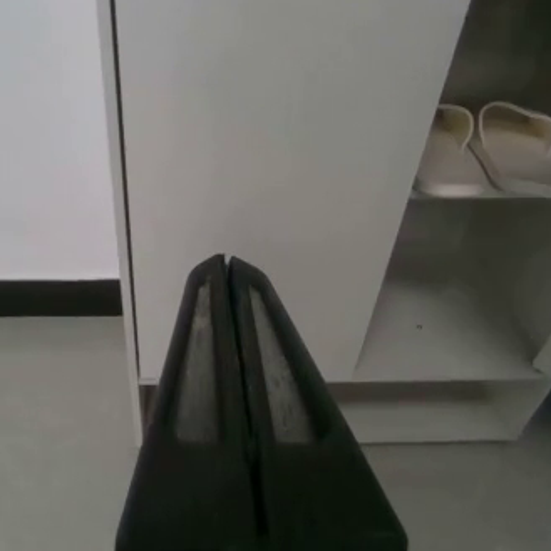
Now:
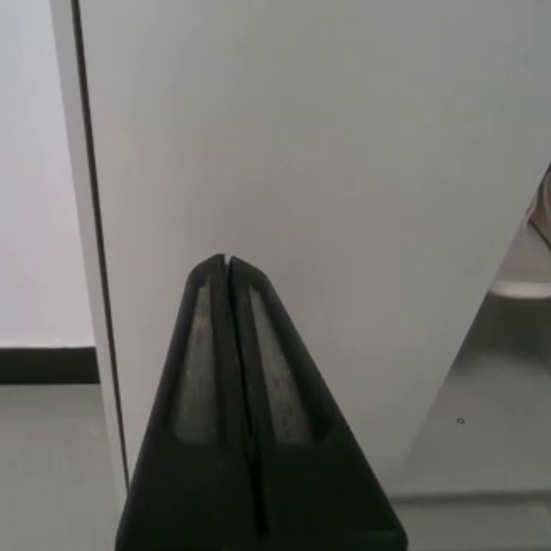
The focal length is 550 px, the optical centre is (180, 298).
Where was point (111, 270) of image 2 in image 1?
[135, 155]
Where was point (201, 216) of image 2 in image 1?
[201, 110]
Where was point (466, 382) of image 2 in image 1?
[426, 299]
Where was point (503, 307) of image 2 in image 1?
[462, 241]
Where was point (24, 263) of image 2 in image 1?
[50, 200]
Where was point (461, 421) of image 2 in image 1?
[420, 327]
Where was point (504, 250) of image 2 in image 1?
[426, 141]
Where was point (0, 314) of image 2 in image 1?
[28, 247]
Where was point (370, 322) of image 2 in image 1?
[330, 204]
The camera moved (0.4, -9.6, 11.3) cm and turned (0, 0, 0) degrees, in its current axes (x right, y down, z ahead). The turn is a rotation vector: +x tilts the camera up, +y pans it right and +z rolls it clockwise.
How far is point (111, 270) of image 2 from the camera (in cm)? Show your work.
Match in image 1: (135, 155)
Lens distortion: small
Corrected for the turn = (135, 155) rotated by (0, 0, 0) degrees = (135, 155)
Disparity in y = 155 - 270 = -115 px
Pixels from centre = 155 - 298 = -143 px
Depth = (focal length × move down - pixels from centre × move ahead) / disparity = (550 × (-9.6) - (-143) × 11.3) / (-115) = (-5280 - (-1615.9)) / (-115) = -3664.1 / (-115) = 31.9 cm
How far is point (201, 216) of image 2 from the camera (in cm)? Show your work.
Match in image 1: (201, 110)
Lens distortion: small
Corrected for the turn = (201, 110) rotated by (0, 0, 0) degrees = (201, 110)
Disparity in y = 110 - 216 = -106 px
Pixels from centre = 110 - 298 = -188 px
Depth = (focal length × move down - pixels from centre × move ahead) / disparity = (550 × (-9.6) - (-188) × 11.3) / (-106) = (-5280 - (-2124.4)) / (-106) = -3155.6 / (-106) = 29.8 cm
